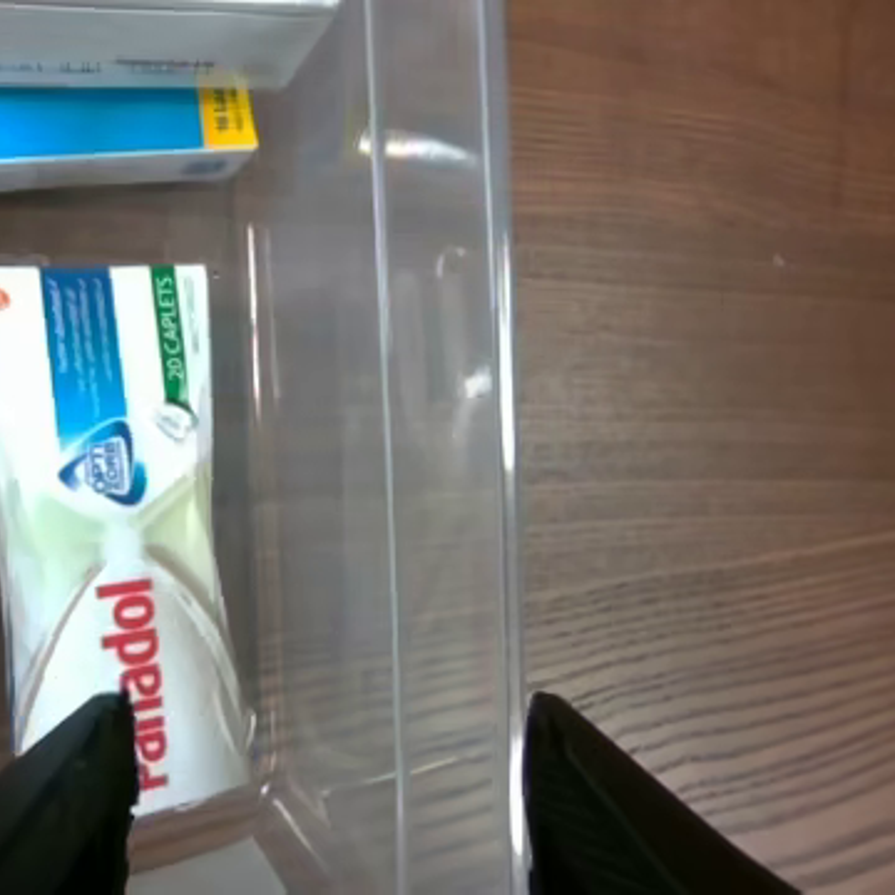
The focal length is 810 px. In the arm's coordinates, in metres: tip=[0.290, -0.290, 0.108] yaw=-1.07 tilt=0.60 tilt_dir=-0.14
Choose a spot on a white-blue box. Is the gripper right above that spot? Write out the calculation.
White-blue box: pixel (118, 597)
Going straight down, the gripper lands at: (180, 606)
Offset right in the picture ≈ -0.013 m
Offset up in the picture ≈ 0.003 m
Picture right, in the arm's axes = (cos(yaw), sin(yaw)) = (cos(-1.07), sin(-1.07)) = (0.480, -0.877)
Picture up, in the arm's axes = (-sin(yaw), cos(yaw)) = (0.877, 0.480)
Move = offset right * picture right + offset up * picture up = -0.013 * (0.480, -0.877) + 0.003 * (0.877, 0.480) = (-0.004, 0.013) m
Goal = tip + move = (0.290, -0.290) + (-0.004, 0.013) = (0.286, -0.277) m
Distance to move = sqrt((-0.004)^2 + 0.013^2) = 0.014 m
Lined up (within 0.02 m)? 0.014 < 0.02, so yes
